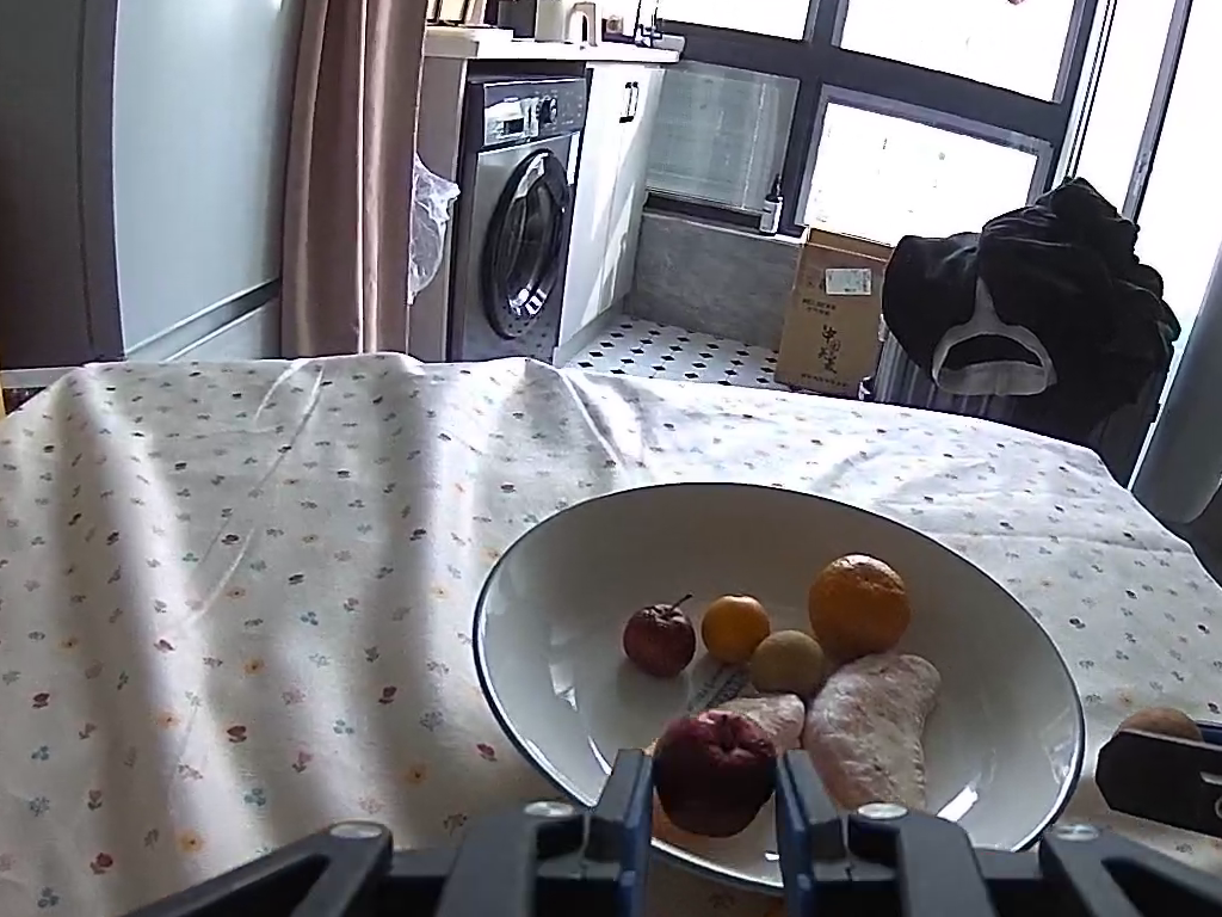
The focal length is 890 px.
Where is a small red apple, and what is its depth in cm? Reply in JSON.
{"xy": [660, 639], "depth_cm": 30.8}
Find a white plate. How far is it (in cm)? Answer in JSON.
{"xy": [550, 601], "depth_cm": 30.8}
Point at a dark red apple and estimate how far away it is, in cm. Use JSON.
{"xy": [714, 774], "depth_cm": 14.0}
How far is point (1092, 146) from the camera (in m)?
2.161
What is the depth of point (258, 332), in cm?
106.9
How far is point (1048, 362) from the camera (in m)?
1.176
